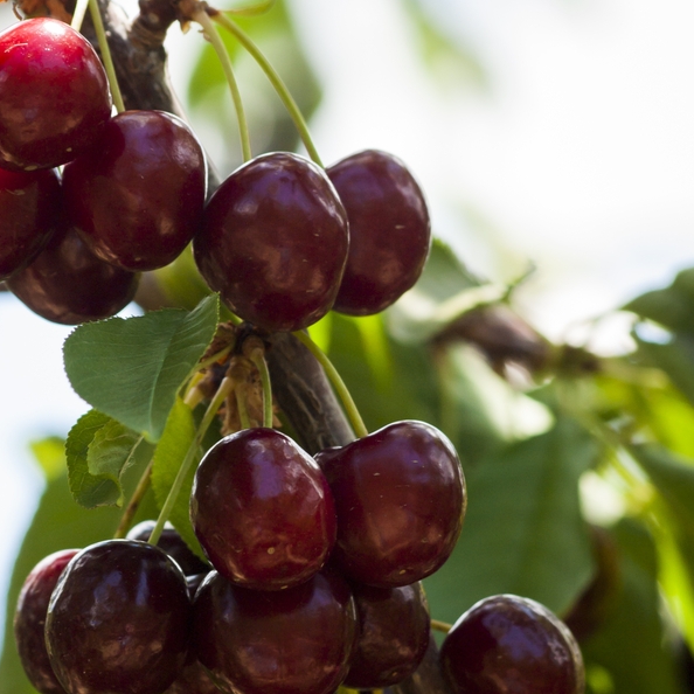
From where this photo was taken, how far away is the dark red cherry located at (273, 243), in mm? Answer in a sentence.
It's 235 mm away.
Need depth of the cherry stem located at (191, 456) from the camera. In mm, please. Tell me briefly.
Approximately 253 mm.
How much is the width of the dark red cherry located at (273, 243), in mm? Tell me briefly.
Just about 24 mm.
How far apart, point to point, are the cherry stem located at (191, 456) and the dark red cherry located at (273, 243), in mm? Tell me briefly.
~35 mm
